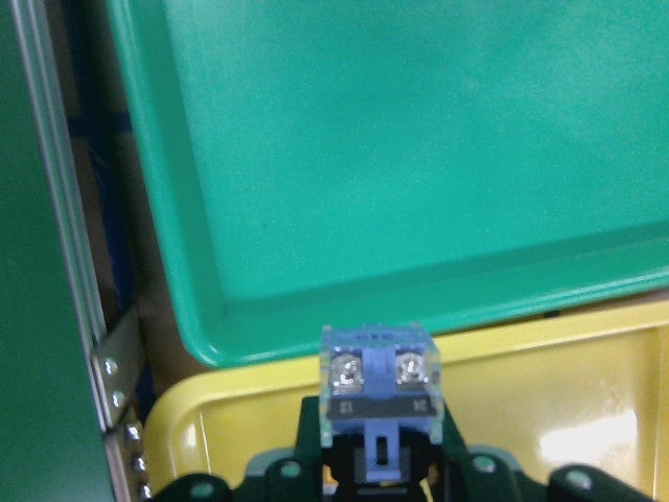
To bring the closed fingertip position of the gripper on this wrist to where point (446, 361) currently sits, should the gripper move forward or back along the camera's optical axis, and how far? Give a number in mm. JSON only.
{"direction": "forward", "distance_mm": 108}

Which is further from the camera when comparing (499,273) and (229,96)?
(499,273)

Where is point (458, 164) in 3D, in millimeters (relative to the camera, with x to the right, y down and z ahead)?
(68, -48, 270)

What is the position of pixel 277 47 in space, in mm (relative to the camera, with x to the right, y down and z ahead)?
(-30, -102, 245)

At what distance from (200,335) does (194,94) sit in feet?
0.398

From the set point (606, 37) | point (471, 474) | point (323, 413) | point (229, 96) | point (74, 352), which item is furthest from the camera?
point (606, 37)

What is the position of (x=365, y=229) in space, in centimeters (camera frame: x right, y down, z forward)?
(1.6, -1.2, 27.0)

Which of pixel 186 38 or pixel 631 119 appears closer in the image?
pixel 186 38

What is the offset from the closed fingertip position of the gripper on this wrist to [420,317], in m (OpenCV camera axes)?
(0.034, -0.021, 0.105)

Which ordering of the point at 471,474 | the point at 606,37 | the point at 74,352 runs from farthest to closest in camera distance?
the point at 606,37 → the point at 74,352 → the point at 471,474

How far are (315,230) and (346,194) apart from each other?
0.086 feet

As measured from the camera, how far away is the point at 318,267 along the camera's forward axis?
0.889 ft

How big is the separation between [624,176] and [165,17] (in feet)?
0.877

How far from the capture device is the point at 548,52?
266mm

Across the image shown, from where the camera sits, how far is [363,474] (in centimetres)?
12.1

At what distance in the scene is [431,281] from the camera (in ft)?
0.924

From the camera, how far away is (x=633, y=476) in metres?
0.320

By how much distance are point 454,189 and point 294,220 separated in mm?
91

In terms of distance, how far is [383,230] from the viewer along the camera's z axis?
0.892 ft

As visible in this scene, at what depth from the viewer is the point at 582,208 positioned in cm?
28.6

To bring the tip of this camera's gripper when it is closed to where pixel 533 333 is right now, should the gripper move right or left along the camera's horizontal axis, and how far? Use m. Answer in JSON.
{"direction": "right", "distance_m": 0.100}

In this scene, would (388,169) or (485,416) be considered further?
(485,416)

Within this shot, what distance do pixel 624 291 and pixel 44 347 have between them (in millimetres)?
302

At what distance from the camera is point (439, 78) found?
10.20 inches

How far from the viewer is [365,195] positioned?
0.266m

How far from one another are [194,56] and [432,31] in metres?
0.122

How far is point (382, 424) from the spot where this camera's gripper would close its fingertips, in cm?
3.5
